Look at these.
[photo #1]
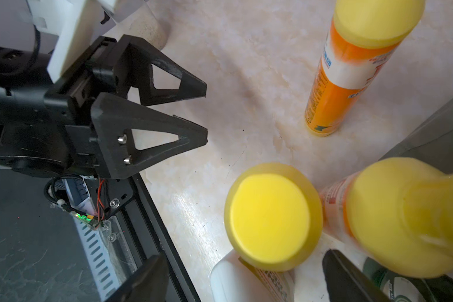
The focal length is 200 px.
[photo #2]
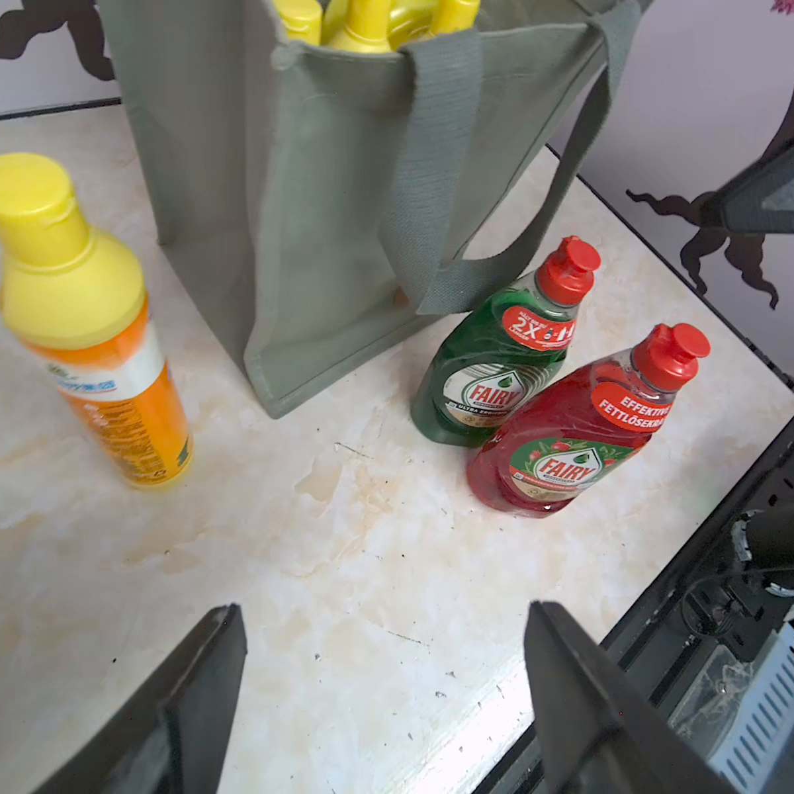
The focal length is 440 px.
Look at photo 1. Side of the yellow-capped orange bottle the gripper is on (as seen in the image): left
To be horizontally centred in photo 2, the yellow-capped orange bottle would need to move right.
